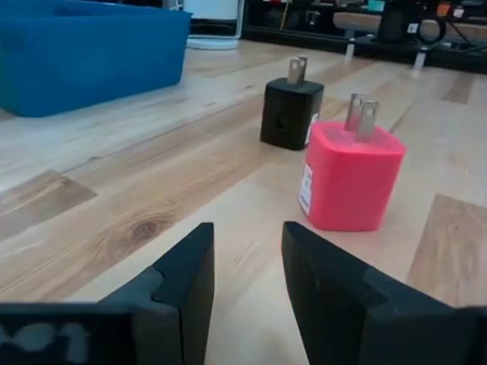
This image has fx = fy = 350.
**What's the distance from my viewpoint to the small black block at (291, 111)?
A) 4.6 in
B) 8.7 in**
B)

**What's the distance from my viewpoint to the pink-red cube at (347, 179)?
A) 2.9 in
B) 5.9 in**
B)

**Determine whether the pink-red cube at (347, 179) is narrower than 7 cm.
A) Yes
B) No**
A)

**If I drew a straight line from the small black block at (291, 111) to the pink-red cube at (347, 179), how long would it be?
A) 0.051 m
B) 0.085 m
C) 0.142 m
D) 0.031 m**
B)

